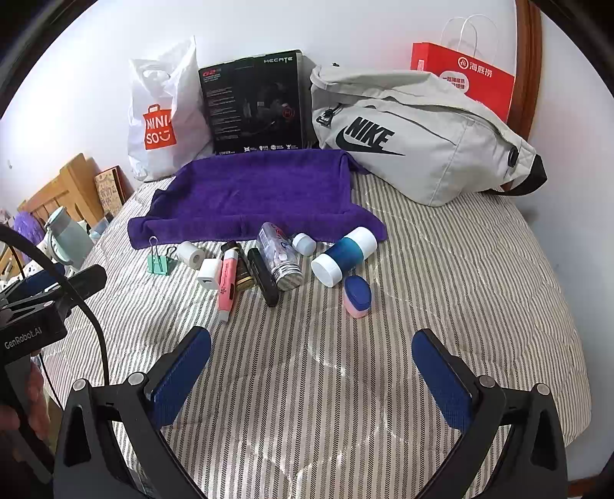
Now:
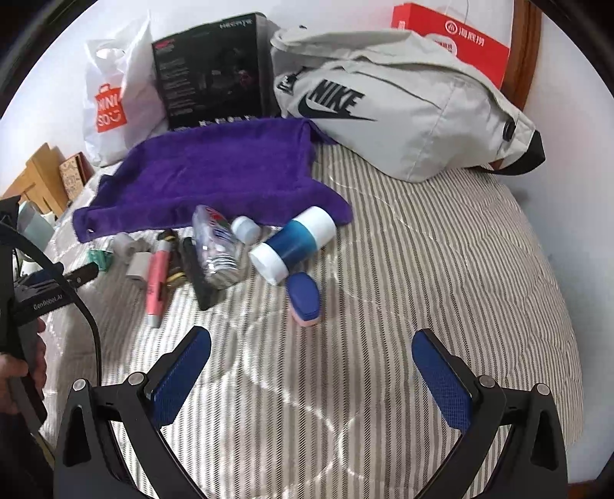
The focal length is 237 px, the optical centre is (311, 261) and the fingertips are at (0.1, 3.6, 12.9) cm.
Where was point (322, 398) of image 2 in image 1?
[372, 373]
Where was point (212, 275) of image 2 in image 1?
[280, 279]
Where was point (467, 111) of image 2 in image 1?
[477, 146]
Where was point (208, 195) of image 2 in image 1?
[263, 215]
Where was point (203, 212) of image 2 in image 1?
[270, 228]
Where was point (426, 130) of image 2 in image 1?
[444, 163]
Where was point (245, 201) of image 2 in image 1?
[303, 221]
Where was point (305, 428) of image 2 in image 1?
[358, 398]
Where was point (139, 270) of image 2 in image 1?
[209, 273]
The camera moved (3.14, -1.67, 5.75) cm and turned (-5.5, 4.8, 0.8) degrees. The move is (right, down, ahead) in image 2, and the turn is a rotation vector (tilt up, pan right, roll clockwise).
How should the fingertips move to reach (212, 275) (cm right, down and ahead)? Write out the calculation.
Same point in image 1: (280, 279)
Lens distortion: too large to triangulate
Depth ≈ 18.3 cm
Right of the camera ≈ -8.2 cm
Down from the camera ≈ 1.2 cm
From the fingertips = (right, down, depth) - fingertips = (-8.2, 1.2, 18.3) - (0.1, 3.6, 12.9) = (-8.3, -2.4, 5.4) cm
Between the fingers? no
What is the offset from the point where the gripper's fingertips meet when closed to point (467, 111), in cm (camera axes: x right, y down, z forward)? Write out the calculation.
Same point in image 1: (477, 146)
Lens distortion: too large to triangulate
Depth ≈ 17.9 cm
Right of the camera ≈ 17.2 cm
Down from the camera ≈ -16.5 cm
From the fingertips = (right, down, depth) - fingertips = (17.2, -16.5, 17.9) - (0.1, 3.6, 12.9) = (17.1, -20.1, 5.0) cm
Between the fingers? no
